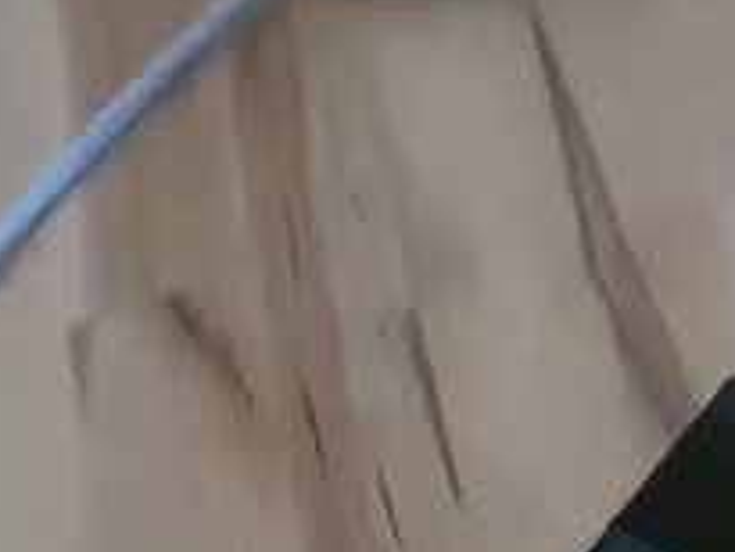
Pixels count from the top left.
Query: Where along the depth axis is the spot at (x=123, y=299), counting from the camera? No need to be exact.
Result: about 246 millimeters
Query: What's the z-distance of the spot at (x=16, y=69) from the camera? No need to be exact.
Result: about 270 millimeters
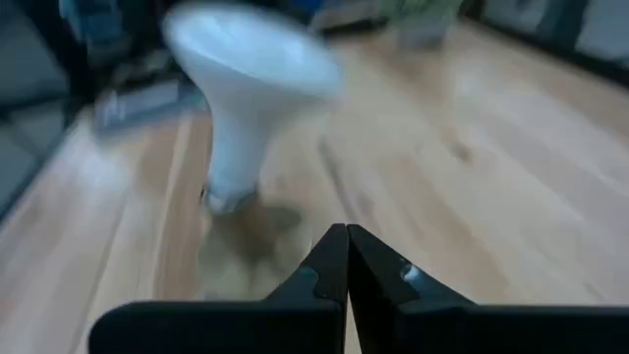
Query: Where along the depth axis is the spot at (x=86, y=77), counting from the camera? No need to be exact.
Result: about 571 millimeters
Query: What's the z-distance of the spot at (x=596, y=116) from the camera? No need to be exact.
Result: about 339 millimeters
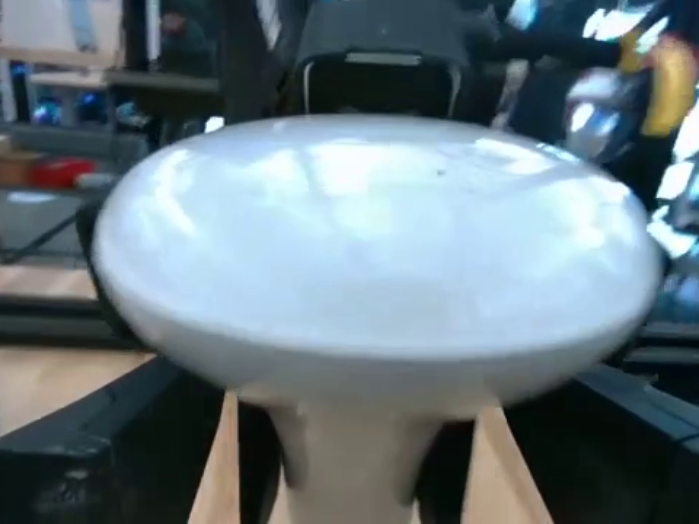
Query: Where along the depth axis is the spot at (x=58, y=157), counting from the camera? No need to be exact.
Result: about 2049 millimeters
Query: What's the z-distance of the spot at (x=85, y=323) from the camera? No need to be exact.
Result: about 462 millimeters
